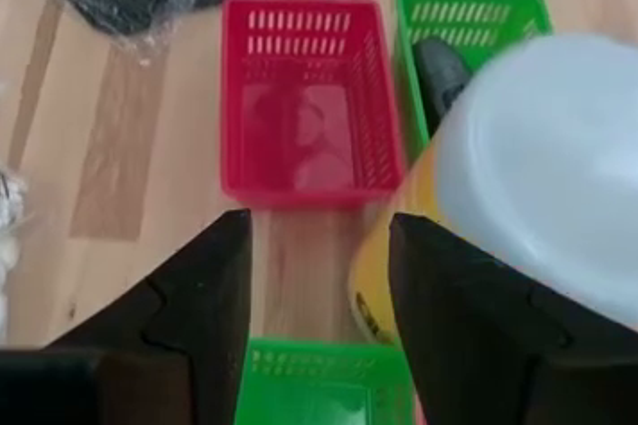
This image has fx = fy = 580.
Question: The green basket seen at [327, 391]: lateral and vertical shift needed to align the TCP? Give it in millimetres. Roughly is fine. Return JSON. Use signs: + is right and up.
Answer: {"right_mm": 26, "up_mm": -215}

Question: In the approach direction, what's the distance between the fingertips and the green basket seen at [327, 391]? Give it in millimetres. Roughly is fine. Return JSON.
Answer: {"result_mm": 177}

